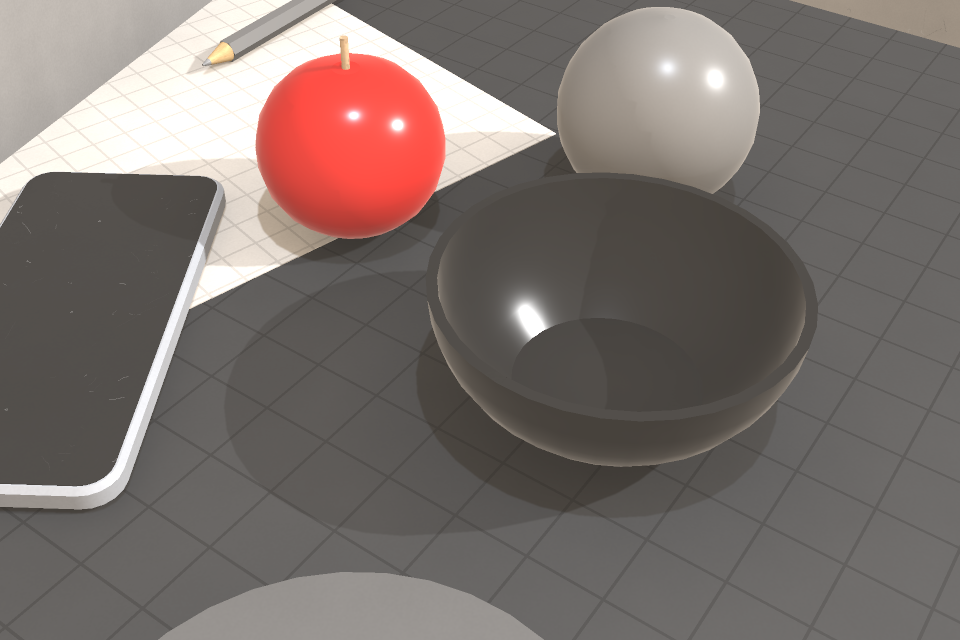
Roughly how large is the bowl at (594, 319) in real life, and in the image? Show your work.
Actual size ≈ 9.7 cm
Edges: (431, 319), (816, 319)
Apparent size = 816 - 431 = 385 px
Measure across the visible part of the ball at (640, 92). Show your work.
Actual size ≈ 6.4 cm
Edges: (562, 80), (759, 111)
Apparent size = √((759 - 562)² + (111 - 80)²) = 199 px
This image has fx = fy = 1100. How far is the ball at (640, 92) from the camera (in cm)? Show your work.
Depth = focal length · actual size / apparent size = 1100 · 6.4 / 199 = 35.4 cm
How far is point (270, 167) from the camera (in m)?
0.34
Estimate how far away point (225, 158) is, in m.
0.40
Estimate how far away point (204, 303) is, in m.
0.34
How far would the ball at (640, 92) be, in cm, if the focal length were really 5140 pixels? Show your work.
Depth = focal length · actual size / apparent size = 5140 · 6.4 / 199 = 165.3 cm
